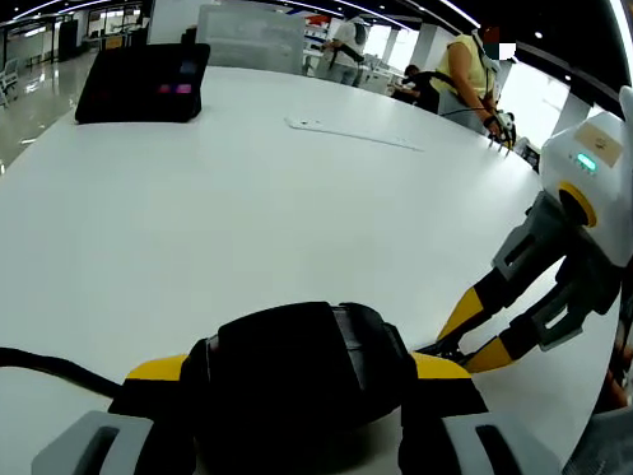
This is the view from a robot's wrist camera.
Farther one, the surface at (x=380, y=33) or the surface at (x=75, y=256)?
It would be the surface at (x=380, y=33).
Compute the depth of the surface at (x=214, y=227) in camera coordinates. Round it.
It's about 0.22m away.
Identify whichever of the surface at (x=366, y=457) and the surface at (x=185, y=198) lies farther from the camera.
The surface at (x=185, y=198) is deeper.
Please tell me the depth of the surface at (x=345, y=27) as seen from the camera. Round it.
Roughly 2.07m.
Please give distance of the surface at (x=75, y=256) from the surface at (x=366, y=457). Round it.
approx 0.25m
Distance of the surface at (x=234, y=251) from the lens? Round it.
Close to 0.21m.
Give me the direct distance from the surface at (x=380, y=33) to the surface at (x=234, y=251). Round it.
I'd say 7.51m.
